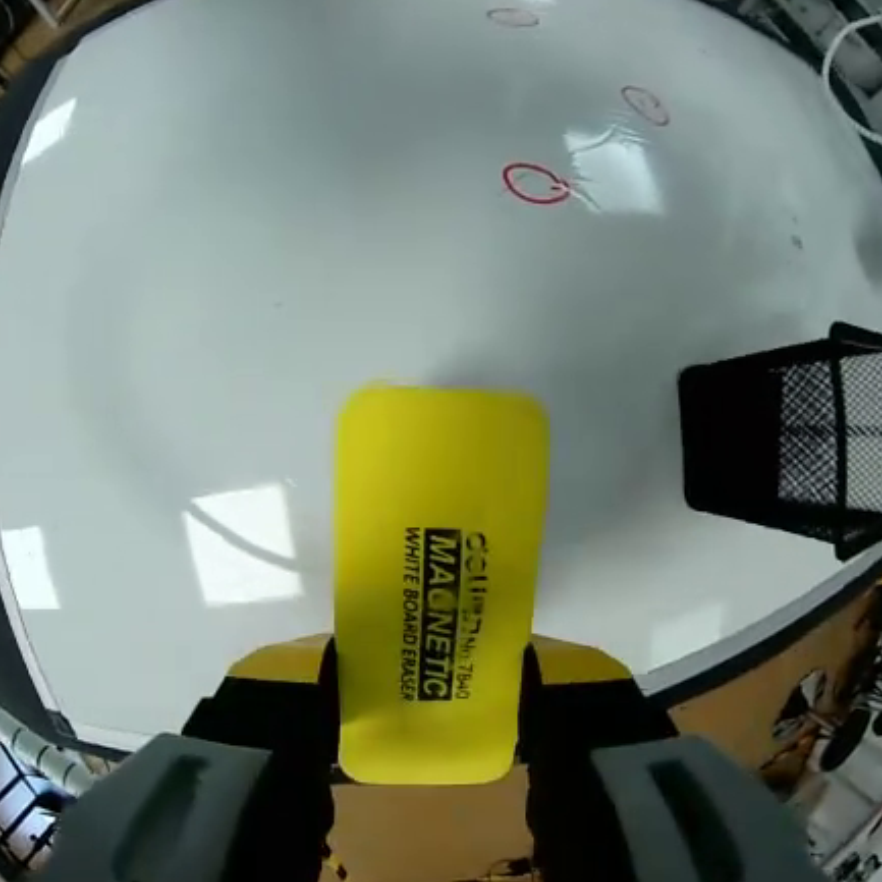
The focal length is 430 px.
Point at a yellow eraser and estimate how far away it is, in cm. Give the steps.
Pixel: (441, 477)
Edge pixels: (334, 583), (534, 589)
Span in the image = √((534 - 334)² + (589 - 583)²) = 200 px
Physical span ≈ 4.7 cm
Distance = focal length × physical span / span in the image = 430 × 4.7 / 200 = 10.1 cm
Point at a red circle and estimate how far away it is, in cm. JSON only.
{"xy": [522, 166], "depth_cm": 17.3}
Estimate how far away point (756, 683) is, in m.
0.205
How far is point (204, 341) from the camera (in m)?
0.167
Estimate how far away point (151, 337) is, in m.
0.165
